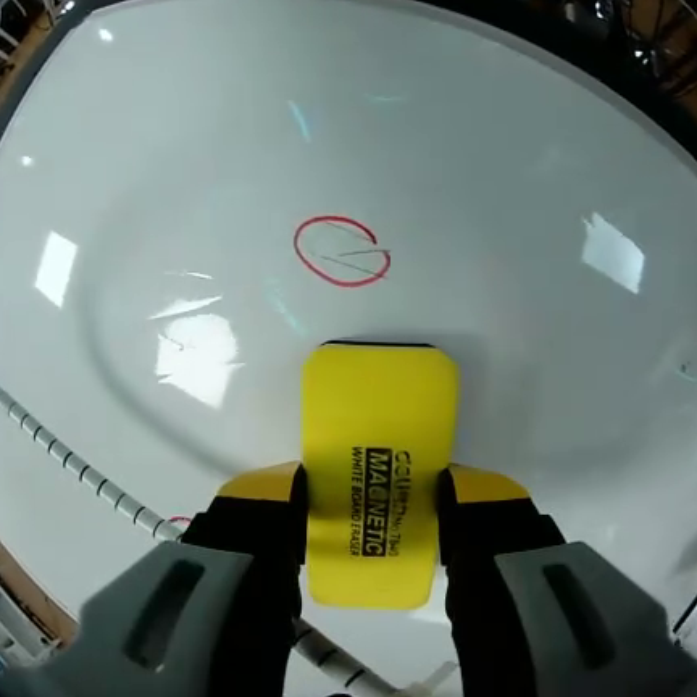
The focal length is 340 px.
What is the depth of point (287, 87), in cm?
13.0
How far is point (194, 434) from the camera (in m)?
0.129
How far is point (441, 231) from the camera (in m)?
0.129
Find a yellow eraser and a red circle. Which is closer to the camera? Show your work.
Yellow eraser: at (378, 475), depth ≈ 10.7 cm
Red circle: at (341, 249), depth ≈ 12.9 cm
Comparison: 10.7 < 12.9
Answer: yellow eraser
